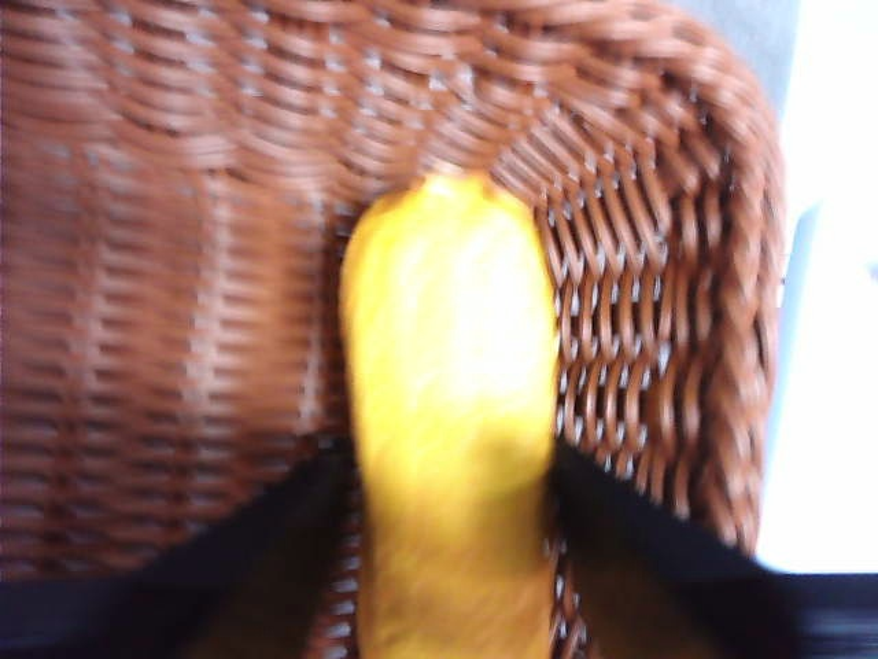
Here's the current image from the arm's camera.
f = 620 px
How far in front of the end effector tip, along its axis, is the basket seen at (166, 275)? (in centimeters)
1.8 centimeters
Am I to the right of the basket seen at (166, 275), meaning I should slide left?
yes
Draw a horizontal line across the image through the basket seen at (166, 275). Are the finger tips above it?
no
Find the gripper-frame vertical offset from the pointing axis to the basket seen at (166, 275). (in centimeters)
3.5 centimeters up
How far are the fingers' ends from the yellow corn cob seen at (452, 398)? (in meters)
0.026 meters
